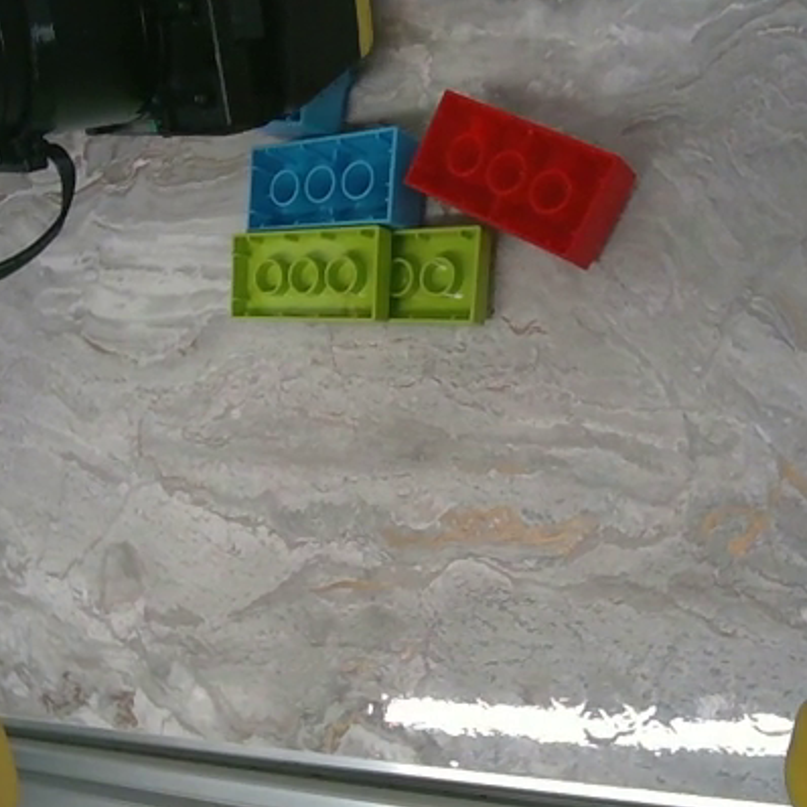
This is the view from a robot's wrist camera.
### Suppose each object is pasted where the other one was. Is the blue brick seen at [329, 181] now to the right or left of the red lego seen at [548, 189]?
Right

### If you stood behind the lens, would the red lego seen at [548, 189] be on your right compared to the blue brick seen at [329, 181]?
Yes

